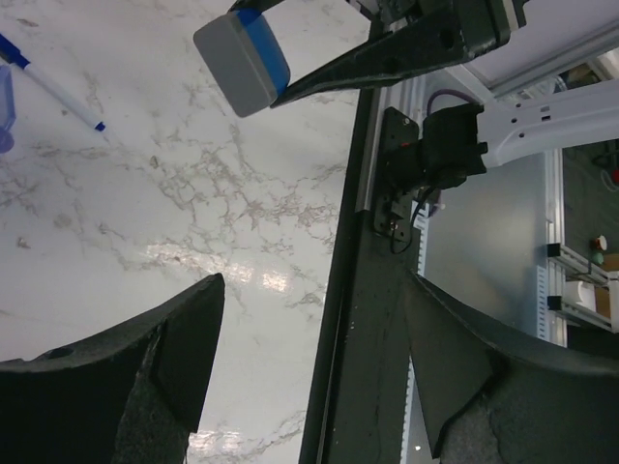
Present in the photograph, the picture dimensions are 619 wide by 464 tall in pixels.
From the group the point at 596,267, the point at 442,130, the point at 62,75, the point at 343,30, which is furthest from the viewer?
the point at 596,267

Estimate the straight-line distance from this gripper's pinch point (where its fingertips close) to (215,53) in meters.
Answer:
0.113

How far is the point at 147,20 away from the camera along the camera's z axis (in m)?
0.384

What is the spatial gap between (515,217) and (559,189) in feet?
0.741

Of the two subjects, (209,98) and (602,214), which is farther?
(602,214)

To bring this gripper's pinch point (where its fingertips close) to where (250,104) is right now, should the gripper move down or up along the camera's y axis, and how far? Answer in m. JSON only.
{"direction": "up", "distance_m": 0.081}

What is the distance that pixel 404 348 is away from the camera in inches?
20.23

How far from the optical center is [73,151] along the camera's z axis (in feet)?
1.078

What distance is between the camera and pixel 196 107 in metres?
0.401

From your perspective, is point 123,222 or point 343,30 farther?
point 343,30

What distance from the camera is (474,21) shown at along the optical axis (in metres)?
0.131

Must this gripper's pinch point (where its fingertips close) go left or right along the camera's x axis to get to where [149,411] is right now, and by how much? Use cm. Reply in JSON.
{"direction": "left", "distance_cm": 3.5}

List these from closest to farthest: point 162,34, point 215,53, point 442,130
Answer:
point 215,53 < point 162,34 < point 442,130

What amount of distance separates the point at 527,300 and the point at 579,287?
20.9 centimetres

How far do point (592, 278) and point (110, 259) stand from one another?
0.969 m

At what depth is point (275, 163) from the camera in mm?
447

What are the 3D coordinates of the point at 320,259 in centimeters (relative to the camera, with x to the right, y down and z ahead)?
(0.7, 3.2, 46.4)

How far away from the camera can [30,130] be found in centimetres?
31.3

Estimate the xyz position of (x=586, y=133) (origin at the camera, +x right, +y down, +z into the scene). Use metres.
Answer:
(0.272, -0.100, 0.375)

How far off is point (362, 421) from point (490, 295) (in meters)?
0.340

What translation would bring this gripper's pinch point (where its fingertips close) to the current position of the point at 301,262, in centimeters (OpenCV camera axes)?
(-1.5, 1.6, 29.8)

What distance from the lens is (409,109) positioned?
606mm

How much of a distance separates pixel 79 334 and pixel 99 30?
11.04 inches

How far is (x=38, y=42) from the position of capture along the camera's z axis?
0.326 meters

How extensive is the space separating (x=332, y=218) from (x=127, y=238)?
9.43 inches

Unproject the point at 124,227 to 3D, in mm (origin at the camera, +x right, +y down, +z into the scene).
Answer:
(-174, -5, 343)

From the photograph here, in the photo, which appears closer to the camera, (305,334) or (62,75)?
(62,75)
